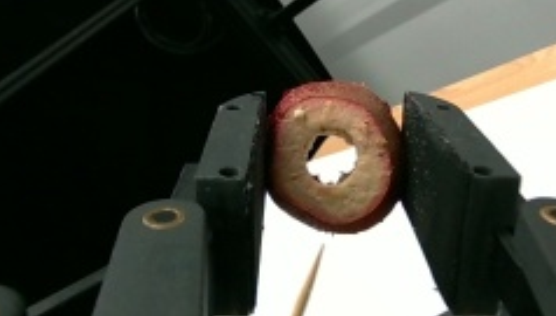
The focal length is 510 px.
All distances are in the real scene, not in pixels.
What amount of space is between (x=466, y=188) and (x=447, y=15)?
1582 millimetres

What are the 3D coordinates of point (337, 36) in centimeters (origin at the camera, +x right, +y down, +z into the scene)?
(20.9, -42.5, 174.0)

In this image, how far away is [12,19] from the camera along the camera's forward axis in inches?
49.35

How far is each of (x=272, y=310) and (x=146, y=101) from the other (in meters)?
1.112

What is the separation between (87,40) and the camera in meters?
1.319

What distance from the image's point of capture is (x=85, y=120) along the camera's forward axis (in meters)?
1.320

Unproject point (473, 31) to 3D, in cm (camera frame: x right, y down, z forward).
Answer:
(59.6, -38.5, 150.0)

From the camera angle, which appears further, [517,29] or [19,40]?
[517,29]

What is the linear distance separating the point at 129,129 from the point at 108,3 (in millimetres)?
363

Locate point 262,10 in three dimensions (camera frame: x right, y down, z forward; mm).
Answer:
(-45, -443, 1498)

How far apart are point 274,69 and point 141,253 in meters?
1.507

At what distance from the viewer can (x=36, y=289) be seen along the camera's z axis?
1.214 m

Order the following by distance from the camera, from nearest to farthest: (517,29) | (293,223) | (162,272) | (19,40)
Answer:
(162,272) → (293,223) → (19,40) → (517,29)

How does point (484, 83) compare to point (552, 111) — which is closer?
point (552, 111)

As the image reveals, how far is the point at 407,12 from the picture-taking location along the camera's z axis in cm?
156.2

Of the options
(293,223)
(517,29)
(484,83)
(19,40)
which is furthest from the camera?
(517,29)

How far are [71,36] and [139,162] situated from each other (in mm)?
372

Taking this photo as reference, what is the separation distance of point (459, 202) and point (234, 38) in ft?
5.126

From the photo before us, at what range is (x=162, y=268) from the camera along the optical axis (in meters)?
0.060

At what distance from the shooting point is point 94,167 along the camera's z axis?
1323 millimetres

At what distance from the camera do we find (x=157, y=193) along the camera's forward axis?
141.2 cm

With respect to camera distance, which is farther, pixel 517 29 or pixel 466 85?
pixel 517 29

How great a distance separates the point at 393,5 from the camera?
1570mm
